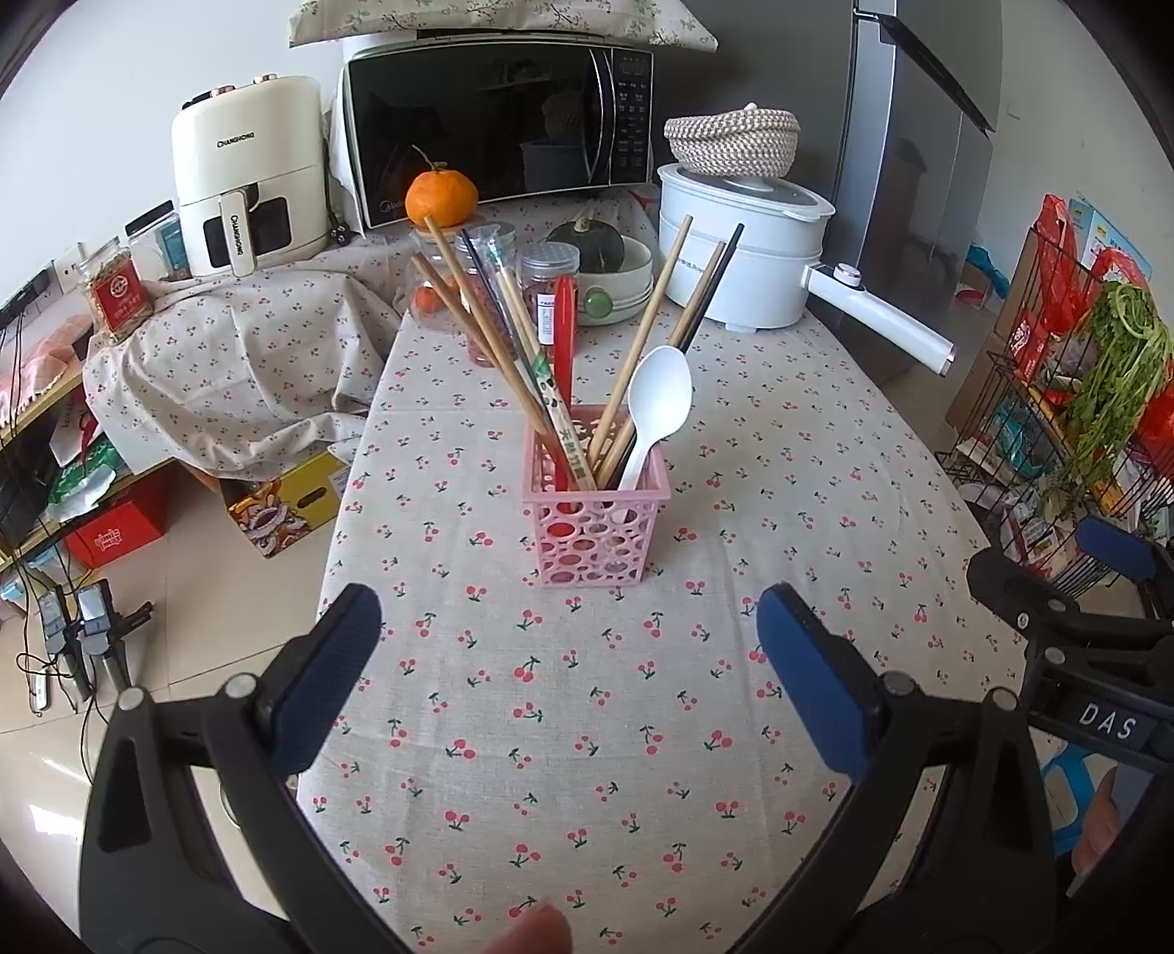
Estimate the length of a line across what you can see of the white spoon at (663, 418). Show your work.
Physical span ~ 3.1 cm
Opposite edges: (630, 416), (685, 420)
Span in the image = sqrt((685 - 630)**2 + (420 - 416)**2) = 55 px
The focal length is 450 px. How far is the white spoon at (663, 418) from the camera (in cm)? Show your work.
Distance = focal length * physical span / span in the image = 450 * 3.1 / 55 = 25.4 cm
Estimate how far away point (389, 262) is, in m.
0.55
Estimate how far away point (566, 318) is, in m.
0.24
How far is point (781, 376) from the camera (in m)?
0.47
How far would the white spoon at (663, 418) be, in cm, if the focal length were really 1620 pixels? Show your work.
Distance = focal length * physical span / span in the image = 1620 * 3.1 / 55 = 91.3 cm
